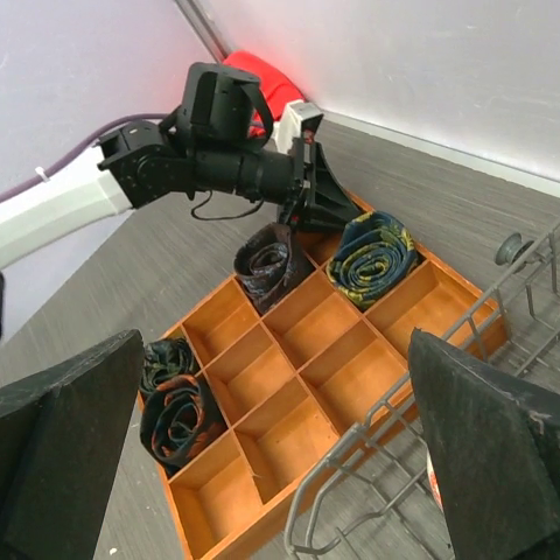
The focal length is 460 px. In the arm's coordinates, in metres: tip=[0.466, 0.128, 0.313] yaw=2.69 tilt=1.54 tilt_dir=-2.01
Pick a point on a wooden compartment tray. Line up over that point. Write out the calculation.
Wooden compartment tray: at (299, 372)
Where the gripper would land: (440, 516)
Gap right in the image ≈ -0.100 m
Gap up in the image ≈ 0.130 m
Image right, in the arm's axes = (cos(yaw), sin(yaw)) = (cos(2.69), sin(2.69)) = (-0.900, 0.436)
Image up, in the arm's axes = (-sin(yaw), cos(yaw)) = (-0.436, -0.900)
Move = gap right × image right + gap up × image up = -0.100 × (-0.900, 0.436) + 0.130 × (-0.436, -0.900) = (0.033, -0.161) m
New position = tip + move = (0.466, 0.128) + (0.033, -0.161) = (0.499, -0.033) m
Distance to move = √(0.033² + (-0.161)²) = 0.164 m
Lined up to begin with (within 0.02 m)? 0.164 ≥ 0.02, so no
